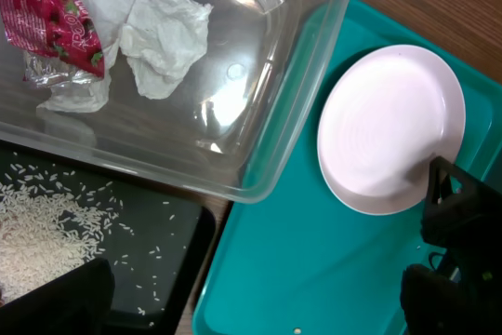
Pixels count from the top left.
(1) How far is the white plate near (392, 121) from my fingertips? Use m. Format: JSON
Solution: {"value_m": 0.308}
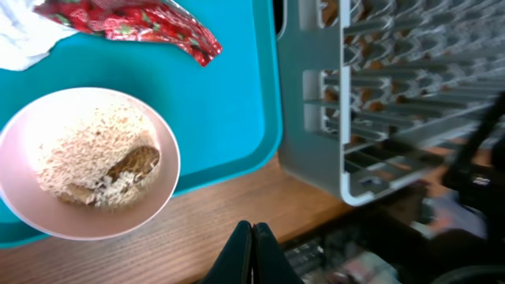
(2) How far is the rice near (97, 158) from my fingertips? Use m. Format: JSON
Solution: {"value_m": 0.178}
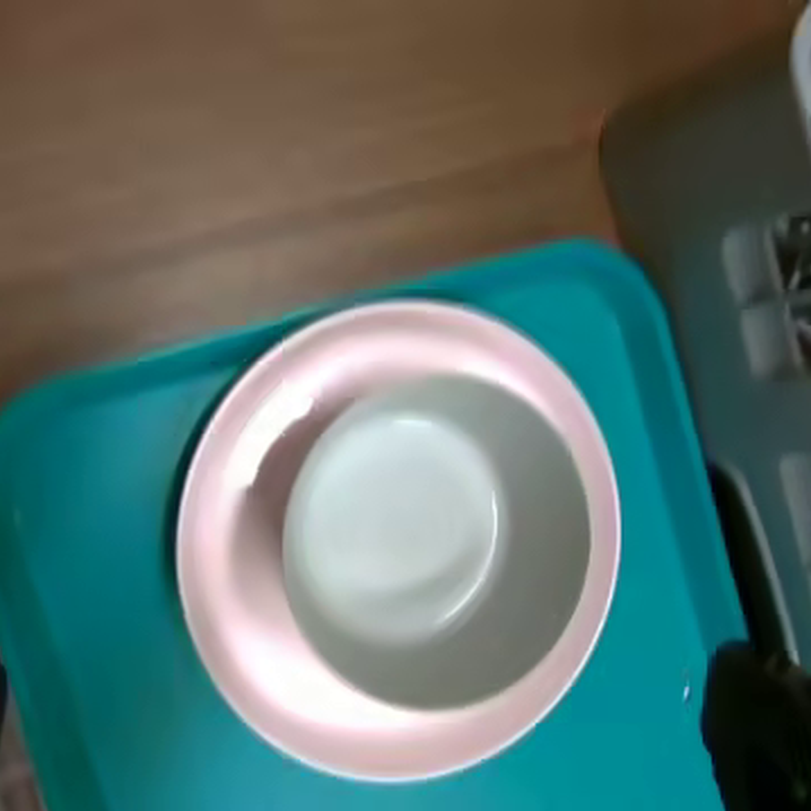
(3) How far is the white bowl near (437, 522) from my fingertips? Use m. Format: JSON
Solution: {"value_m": 0.220}
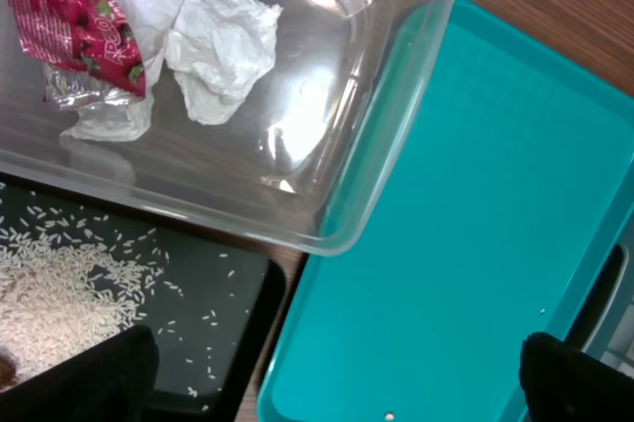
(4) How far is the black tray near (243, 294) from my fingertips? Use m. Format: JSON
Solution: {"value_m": 0.241}
